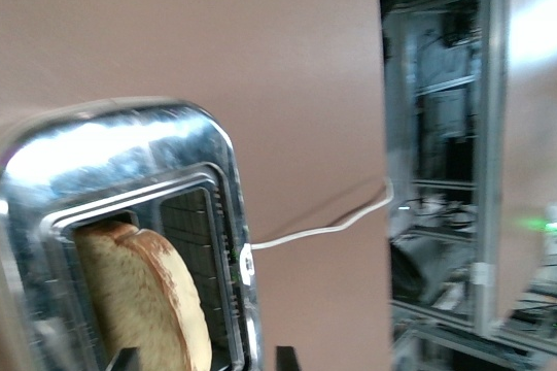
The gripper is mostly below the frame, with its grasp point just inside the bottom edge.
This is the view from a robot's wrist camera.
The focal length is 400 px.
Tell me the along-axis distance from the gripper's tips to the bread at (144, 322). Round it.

approx. 4 centimetres

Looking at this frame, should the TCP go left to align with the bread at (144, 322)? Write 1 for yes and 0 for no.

1

